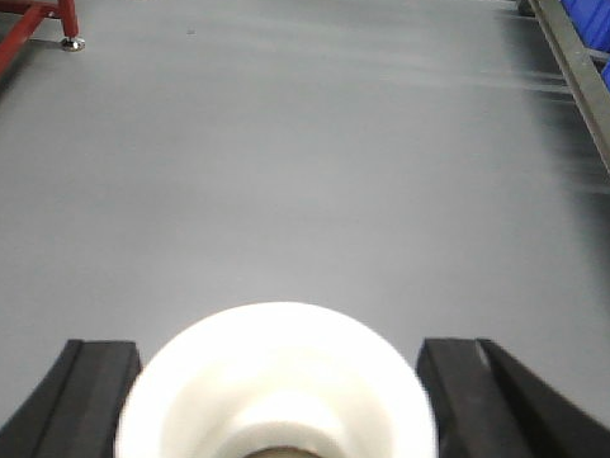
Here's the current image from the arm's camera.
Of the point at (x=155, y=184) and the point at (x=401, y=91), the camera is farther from the point at (x=401, y=91).
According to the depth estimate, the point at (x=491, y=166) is one hundred eighty-eight centimetres from the camera.
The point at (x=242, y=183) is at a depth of one hundred seventy-two centimetres.
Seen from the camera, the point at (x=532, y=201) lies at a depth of one hundred eighty centimetres.
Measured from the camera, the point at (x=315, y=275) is one hundred fifty-four centimetres away.
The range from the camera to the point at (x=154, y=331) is one hundred thirty-eight centimetres.
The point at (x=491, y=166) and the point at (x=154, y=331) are one hundred nine centimetres apart.
